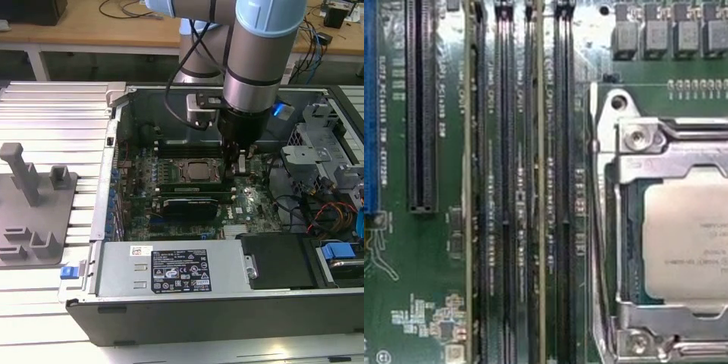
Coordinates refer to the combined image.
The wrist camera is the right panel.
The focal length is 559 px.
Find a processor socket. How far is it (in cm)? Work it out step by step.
Pixel: (704, 243)
Endpoints: (704, 118), (704, 360)
Span in the image = 360 − 118 = 242 px
Real span ≈ 8.2 cm
Depth = focal length × real span ÷ span in the image = 559 × 8.2 ÷ 242 = 18.9 cm
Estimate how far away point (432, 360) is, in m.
0.194
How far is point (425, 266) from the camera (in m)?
0.193
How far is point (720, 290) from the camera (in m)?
0.186
